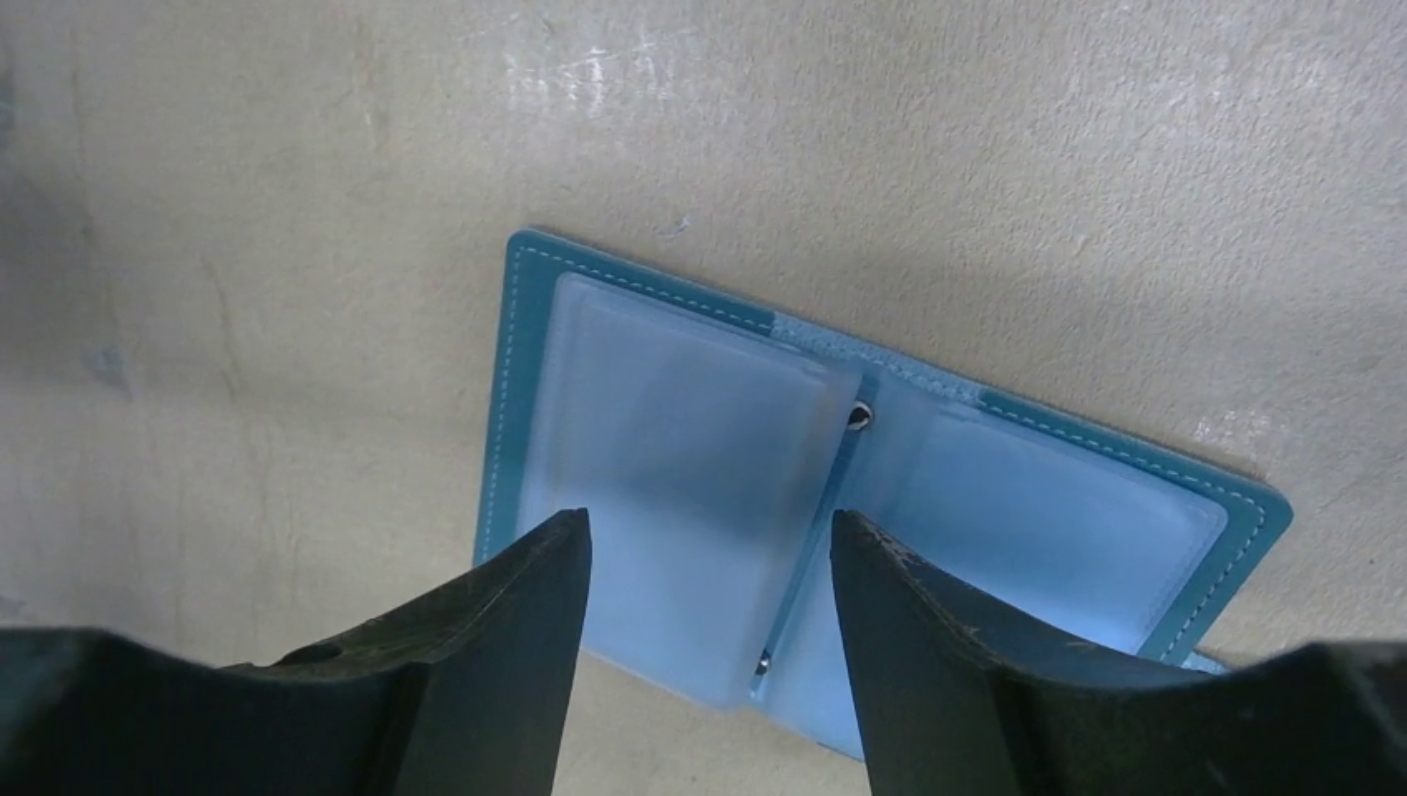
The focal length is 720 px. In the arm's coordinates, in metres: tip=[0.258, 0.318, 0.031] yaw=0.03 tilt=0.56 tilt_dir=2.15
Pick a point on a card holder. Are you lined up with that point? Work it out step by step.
Card holder: pixel (696, 415)
Going straight down, the gripper lands at: (725, 509)
Offset right in the picture ~ -0.006 m
Offset up in the picture ~ 0.022 m
Picture right, in the arm's axes = (cos(yaw), sin(yaw)) = (cos(0.03), sin(0.03)) = (1.000, 0.030)
Picture up, in the arm's axes = (-sin(yaw), cos(yaw)) = (-0.030, 1.000)
Move = offset right * picture right + offset up * picture up = -0.006 * (1.000, 0.030) + 0.022 * (-0.030, 1.000) = (-0.007, 0.022) m
New position = tip + move = (0.258, 0.318) + (-0.007, 0.022) = (0.251, 0.340) m
Length of the move = sqrt((-0.007)**2 + 0.022**2) = 0.023 m
Lined up (within 0.02 m)? 0.023 >= 0.02, so no
